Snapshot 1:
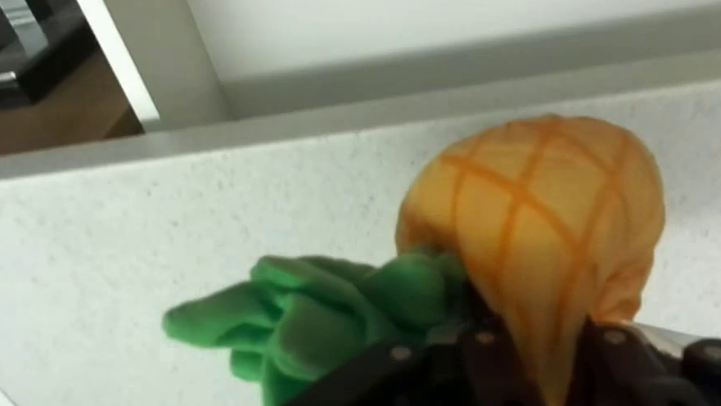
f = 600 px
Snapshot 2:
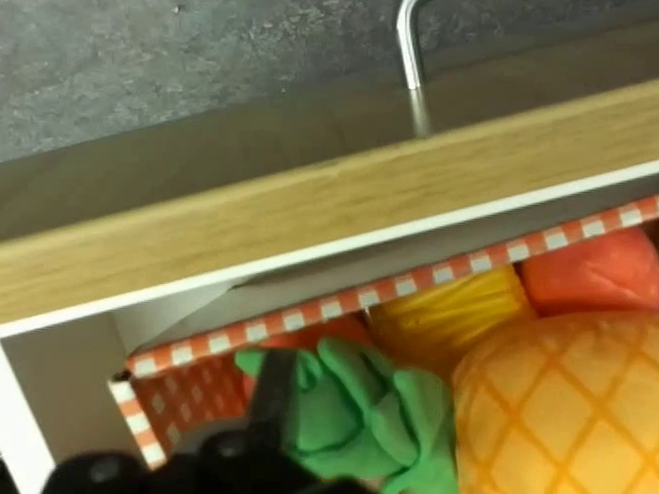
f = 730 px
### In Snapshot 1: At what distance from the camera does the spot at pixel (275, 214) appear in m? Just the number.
0.29

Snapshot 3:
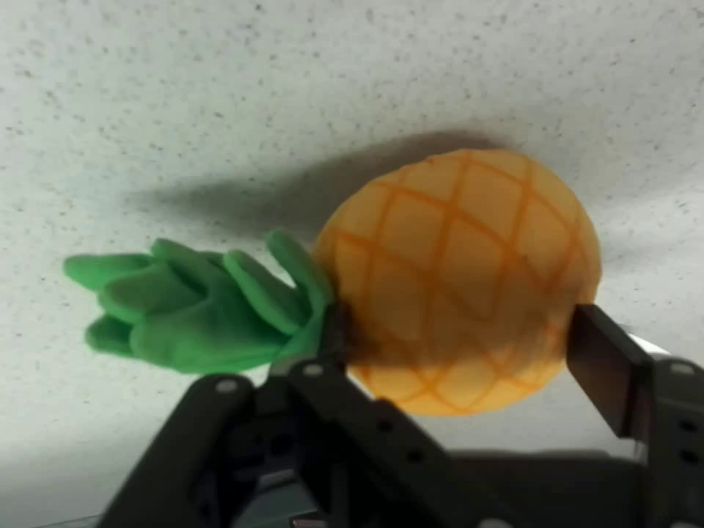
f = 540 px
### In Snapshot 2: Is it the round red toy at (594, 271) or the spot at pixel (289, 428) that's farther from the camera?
round red toy at (594, 271)

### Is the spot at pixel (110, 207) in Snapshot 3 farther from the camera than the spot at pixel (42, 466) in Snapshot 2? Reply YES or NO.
NO.

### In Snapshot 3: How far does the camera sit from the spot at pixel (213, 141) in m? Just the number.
0.17

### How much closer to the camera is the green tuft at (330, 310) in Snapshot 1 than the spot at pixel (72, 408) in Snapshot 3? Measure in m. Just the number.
0.15

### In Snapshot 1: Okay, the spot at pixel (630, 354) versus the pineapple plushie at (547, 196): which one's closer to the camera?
spot at pixel (630, 354)

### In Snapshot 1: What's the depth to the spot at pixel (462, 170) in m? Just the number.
0.16

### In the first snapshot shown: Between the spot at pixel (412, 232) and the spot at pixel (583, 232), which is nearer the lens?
spot at pixel (583, 232)

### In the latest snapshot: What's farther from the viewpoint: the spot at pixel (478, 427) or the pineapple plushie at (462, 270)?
spot at pixel (478, 427)

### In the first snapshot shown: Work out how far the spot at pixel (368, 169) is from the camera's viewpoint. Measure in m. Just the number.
0.27

